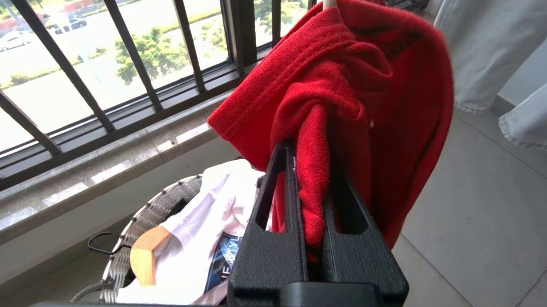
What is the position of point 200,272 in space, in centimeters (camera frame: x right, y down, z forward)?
(-13.7, 22.5, 54.0)

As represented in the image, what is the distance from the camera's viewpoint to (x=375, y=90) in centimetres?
13.1

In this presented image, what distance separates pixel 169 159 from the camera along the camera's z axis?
2.598 feet

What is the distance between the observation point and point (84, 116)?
0.713 meters

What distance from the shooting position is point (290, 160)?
0.125 metres

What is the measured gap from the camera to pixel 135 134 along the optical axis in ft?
2.571

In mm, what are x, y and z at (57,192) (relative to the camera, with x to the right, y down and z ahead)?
(-502, 91, 674)

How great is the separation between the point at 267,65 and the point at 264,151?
0.045m

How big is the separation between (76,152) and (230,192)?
0.395 m

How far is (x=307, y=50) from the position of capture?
0.129 metres

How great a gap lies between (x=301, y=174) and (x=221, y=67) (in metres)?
0.828

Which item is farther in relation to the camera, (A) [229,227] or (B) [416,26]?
(A) [229,227]

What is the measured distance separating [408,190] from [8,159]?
834 millimetres

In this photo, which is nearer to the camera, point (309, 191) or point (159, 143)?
point (309, 191)

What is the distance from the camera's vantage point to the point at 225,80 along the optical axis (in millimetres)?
852

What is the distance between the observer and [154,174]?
0.793m

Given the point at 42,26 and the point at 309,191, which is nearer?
the point at 309,191

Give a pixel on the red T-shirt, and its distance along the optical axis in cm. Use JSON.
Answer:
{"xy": [383, 85], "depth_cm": 13.0}
